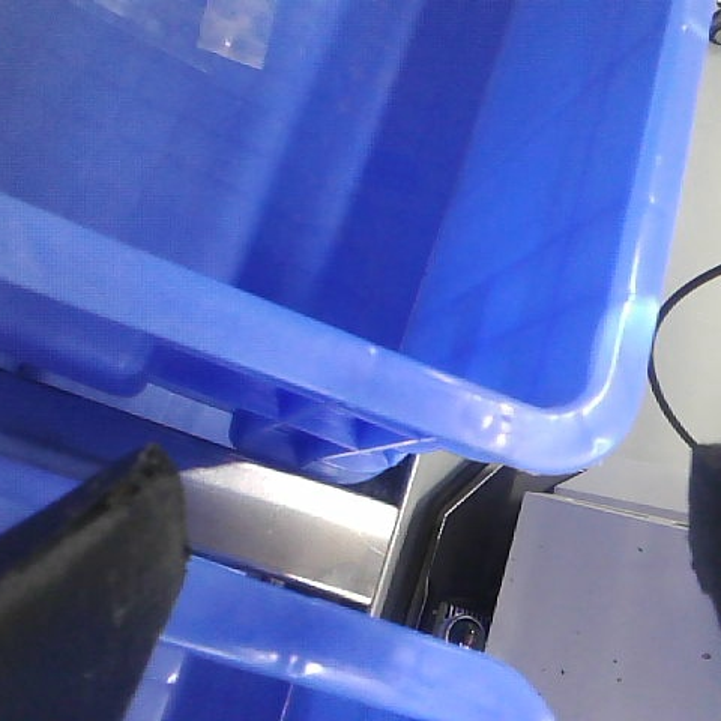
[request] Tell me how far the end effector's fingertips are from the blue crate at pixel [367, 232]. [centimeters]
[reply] ~26.4 centimetres
